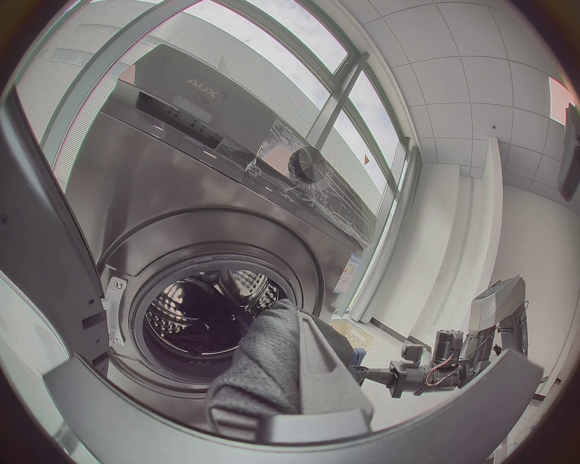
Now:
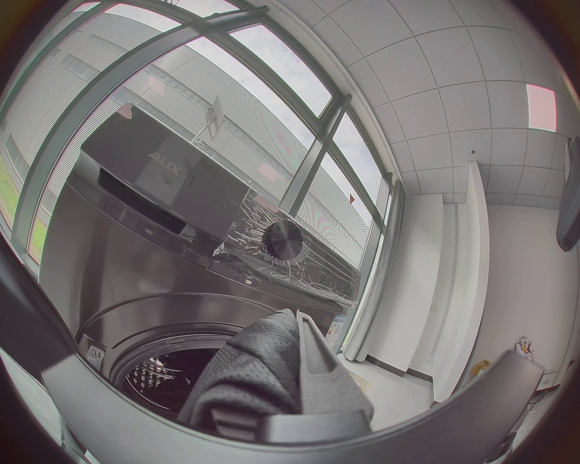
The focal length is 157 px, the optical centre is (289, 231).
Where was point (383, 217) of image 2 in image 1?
[397, 182]
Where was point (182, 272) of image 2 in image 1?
[216, 185]
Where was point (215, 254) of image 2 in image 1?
[247, 169]
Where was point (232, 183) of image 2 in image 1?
[263, 109]
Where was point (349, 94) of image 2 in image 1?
[366, 52]
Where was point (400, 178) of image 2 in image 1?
[417, 143]
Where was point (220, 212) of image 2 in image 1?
[253, 131]
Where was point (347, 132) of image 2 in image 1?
[363, 92]
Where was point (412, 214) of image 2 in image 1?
[427, 182]
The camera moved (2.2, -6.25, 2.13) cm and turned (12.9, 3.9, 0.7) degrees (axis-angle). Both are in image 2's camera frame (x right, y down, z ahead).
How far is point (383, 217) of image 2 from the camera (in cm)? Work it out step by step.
Match in image 1: (397, 182)
Lens distortion: too large to triangulate
Depth ≈ 221.4 cm
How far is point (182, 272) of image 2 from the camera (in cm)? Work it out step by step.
Match in image 1: (216, 185)
Lens distortion: too large to triangulate
Depth ≈ 15.8 cm
